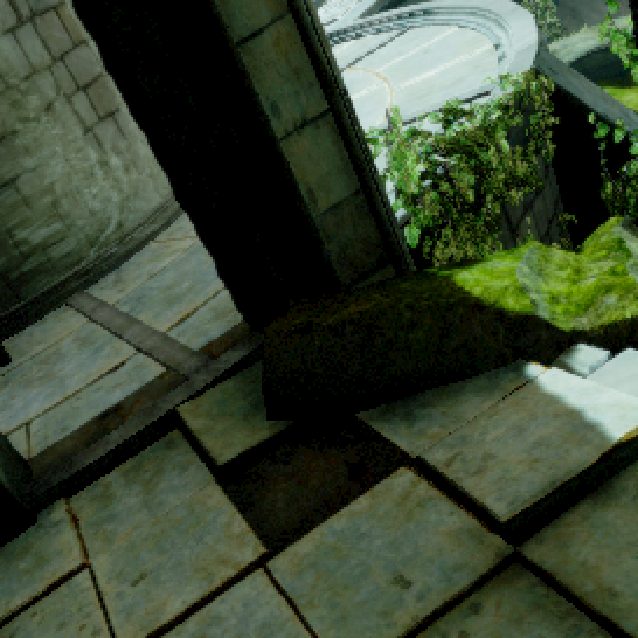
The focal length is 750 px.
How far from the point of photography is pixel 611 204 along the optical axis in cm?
690

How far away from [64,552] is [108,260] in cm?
513

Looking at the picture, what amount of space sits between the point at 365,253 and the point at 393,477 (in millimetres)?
1833

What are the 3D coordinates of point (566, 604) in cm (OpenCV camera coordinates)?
(84, 98, 246)

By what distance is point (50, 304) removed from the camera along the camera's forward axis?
8.14 meters

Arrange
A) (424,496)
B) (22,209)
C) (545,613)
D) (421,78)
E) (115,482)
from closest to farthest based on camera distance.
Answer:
(545,613)
(424,496)
(115,482)
(22,209)
(421,78)

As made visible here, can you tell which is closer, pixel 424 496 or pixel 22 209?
pixel 424 496

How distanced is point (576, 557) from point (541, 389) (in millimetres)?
1023

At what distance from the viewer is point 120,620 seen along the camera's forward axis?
320 cm

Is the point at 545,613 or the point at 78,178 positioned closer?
the point at 545,613

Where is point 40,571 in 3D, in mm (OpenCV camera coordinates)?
(-1496, 1366, 3775)

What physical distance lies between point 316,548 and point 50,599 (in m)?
1.50

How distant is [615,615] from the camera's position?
7.56 ft

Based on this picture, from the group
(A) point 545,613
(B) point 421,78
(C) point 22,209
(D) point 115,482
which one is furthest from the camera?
(B) point 421,78

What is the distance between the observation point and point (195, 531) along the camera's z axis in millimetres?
3545

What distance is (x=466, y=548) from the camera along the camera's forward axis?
110 inches

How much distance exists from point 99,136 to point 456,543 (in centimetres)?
716

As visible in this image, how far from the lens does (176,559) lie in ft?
11.2

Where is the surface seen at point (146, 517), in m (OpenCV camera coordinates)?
(-0.94, 1.09, 3.89)

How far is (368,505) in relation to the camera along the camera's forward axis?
10.6 ft

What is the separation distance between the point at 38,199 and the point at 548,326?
612 centimetres

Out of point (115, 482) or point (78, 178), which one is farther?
point (78, 178)

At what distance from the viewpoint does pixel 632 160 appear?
684cm
